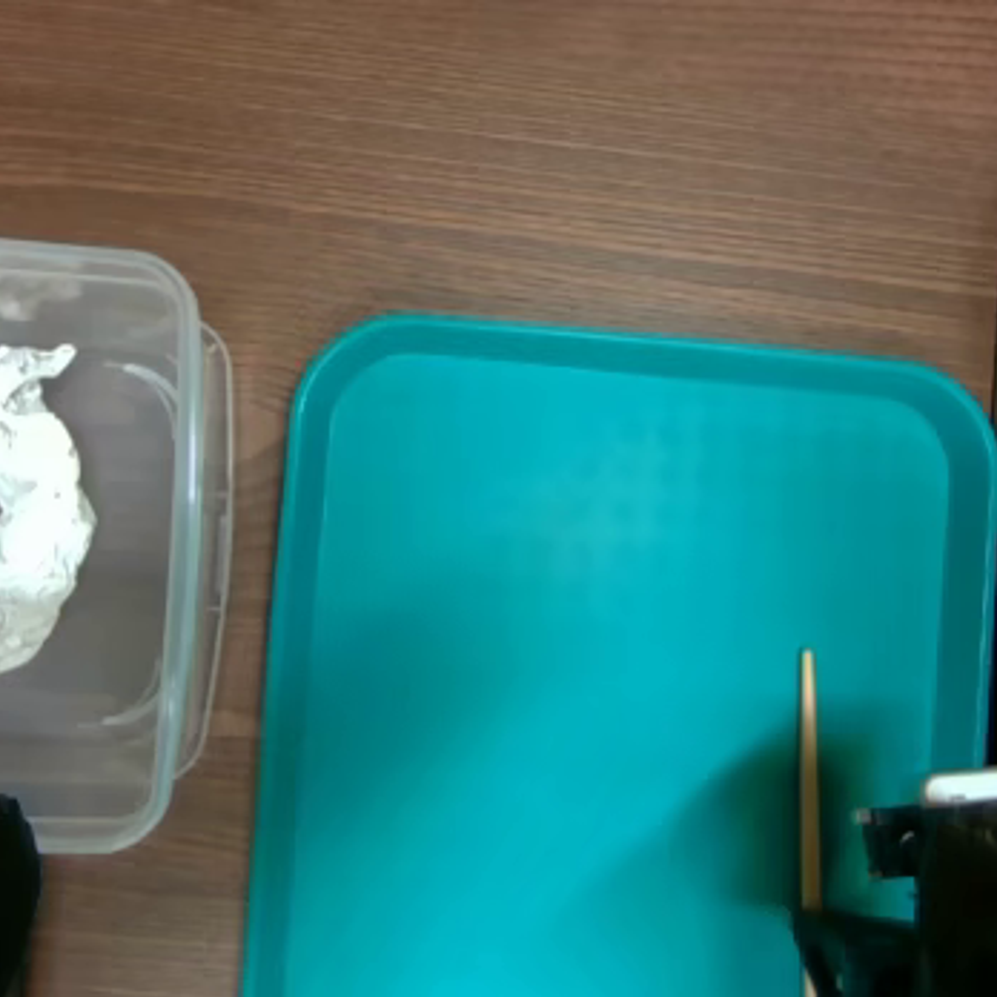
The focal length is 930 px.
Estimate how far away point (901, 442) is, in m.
0.411
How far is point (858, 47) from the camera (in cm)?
41.8
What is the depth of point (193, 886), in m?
0.383
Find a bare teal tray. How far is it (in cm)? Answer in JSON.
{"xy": [603, 514], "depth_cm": 40.0}
